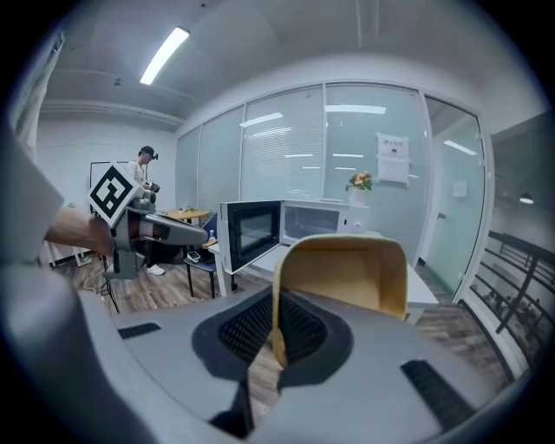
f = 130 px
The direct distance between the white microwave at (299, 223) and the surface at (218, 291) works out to 1.19 metres.
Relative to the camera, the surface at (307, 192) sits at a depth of 1.36 metres.
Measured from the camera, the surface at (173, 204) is 2.63 metres away.
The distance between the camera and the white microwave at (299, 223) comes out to 0.69 metres.
